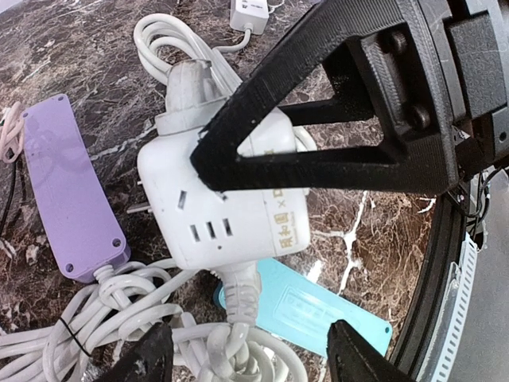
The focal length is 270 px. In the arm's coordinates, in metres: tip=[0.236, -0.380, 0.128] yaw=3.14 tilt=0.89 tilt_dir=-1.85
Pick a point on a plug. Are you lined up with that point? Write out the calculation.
Plug: at (248, 13)
Spot straight below the gripper: (242, 333)
Error right in the image ≈ 0.027 m
Error up in the image ≈ 0.357 m
Image right, in the arm's axes = (cos(yaw), sin(yaw)) = (cos(3.14), sin(3.14)) = (-1.000, 0.002)
Image up, in the arm's axes = (-sin(yaw), cos(yaw)) = (-0.002, -1.000)
Move = error right · image right + error up · image up = 0.027 · (-1.000, 0.002) + 0.357 · (-0.002, -1.000) = (-0.028, -0.357) m
Goal = tip + move = (0.236, -0.380) + (-0.028, -0.357) = (0.208, -0.737) m
Length of the move = √((-0.028)² + (-0.357)²) = 0.358 m
Lined up (within 0.02 m)? 0.358 ≥ 0.02, so no
